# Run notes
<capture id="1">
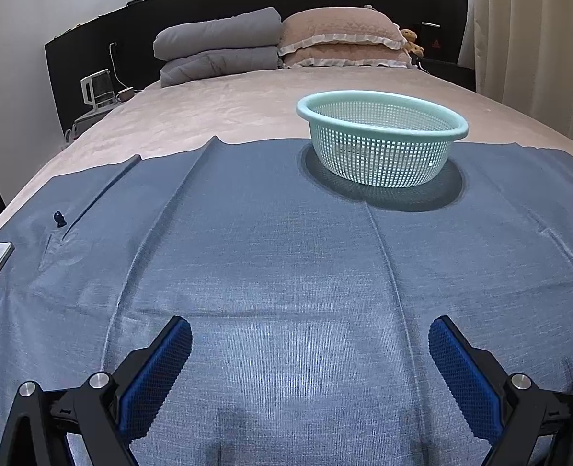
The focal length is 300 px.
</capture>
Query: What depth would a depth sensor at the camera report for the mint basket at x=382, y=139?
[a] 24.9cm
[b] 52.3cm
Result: [a] 24.9cm
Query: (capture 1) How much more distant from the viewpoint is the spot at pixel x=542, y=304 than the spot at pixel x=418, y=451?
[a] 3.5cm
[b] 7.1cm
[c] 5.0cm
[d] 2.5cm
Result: [c] 5.0cm
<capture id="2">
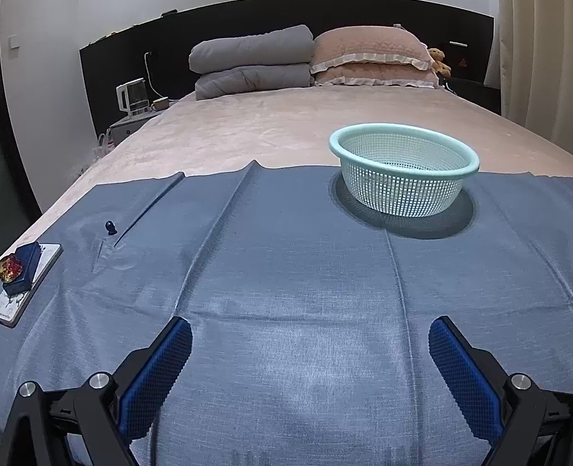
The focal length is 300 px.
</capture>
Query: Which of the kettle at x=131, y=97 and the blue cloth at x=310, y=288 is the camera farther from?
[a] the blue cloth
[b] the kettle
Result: [b] the kettle
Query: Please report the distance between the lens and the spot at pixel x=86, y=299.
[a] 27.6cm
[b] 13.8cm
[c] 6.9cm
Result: [a] 27.6cm
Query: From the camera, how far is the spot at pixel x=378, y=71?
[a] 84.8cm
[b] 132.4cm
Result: [b] 132.4cm
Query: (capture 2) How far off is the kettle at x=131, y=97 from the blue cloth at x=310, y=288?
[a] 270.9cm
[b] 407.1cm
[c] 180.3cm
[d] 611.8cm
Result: [c] 180.3cm
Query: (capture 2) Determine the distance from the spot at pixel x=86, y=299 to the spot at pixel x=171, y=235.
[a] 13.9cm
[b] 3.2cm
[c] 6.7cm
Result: [a] 13.9cm
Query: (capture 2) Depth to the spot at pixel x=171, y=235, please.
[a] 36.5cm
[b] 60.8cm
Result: [a] 36.5cm
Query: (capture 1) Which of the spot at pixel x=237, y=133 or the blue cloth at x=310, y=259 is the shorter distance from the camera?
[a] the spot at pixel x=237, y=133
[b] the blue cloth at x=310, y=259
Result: [b] the blue cloth at x=310, y=259
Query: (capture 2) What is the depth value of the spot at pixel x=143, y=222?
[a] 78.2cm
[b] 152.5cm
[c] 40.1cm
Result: [c] 40.1cm
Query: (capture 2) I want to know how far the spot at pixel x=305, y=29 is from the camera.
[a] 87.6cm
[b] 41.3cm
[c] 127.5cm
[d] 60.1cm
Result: [c] 127.5cm
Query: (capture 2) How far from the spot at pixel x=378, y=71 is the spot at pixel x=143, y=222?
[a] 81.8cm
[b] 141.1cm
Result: [b] 141.1cm
